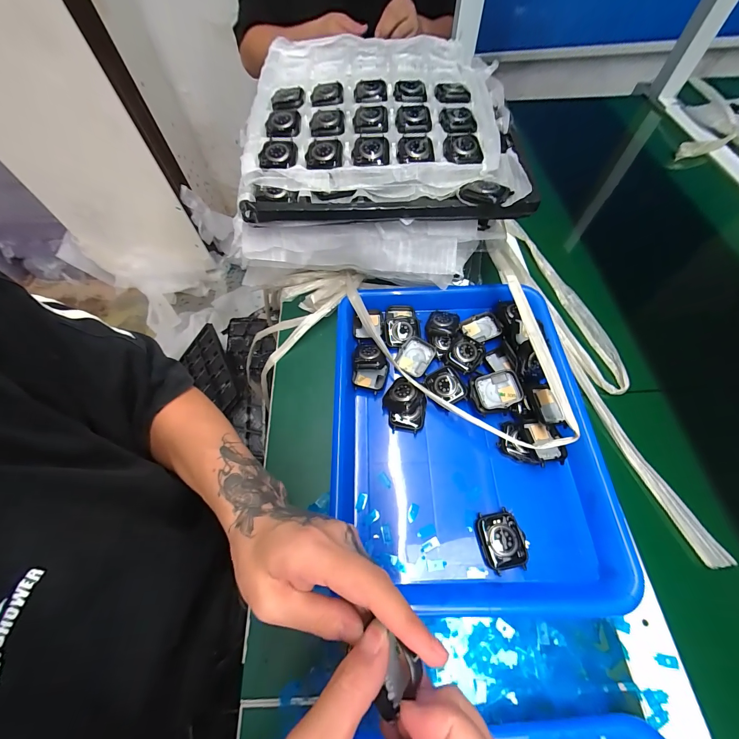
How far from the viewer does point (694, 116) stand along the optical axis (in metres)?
0.628

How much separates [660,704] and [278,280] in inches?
21.24

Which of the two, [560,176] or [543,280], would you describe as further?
[560,176]

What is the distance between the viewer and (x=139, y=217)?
117.9 centimetres

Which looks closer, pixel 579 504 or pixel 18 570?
pixel 18 570

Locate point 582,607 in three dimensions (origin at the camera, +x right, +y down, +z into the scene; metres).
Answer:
(0.164, 0.182, 0.249)

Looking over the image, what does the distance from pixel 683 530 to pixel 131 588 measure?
459 millimetres

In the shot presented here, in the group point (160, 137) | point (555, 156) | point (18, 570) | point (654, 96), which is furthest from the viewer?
point (160, 137)

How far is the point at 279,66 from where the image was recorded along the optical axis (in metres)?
0.440

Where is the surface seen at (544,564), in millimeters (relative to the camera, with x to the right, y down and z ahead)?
(152, 169, 282)

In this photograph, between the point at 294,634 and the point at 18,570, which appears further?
the point at 294,634

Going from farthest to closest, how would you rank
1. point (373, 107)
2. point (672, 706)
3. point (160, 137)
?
point (160, 137)
point (373, 107)
point (672, 706)

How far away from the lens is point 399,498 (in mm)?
312

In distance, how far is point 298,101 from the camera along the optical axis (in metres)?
0.385

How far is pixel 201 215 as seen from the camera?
1.233m

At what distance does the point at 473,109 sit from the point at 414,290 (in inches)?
8.25

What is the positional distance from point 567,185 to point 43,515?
1071 millimetres

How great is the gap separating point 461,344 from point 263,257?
0.240m

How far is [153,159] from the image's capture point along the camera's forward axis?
1054 millimetres

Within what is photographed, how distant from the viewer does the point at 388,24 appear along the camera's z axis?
632 mm

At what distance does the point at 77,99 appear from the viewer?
3.020 feet

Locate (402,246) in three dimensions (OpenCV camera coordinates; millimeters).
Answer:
(37, -140, 369)

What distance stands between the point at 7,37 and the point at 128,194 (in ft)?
1.276
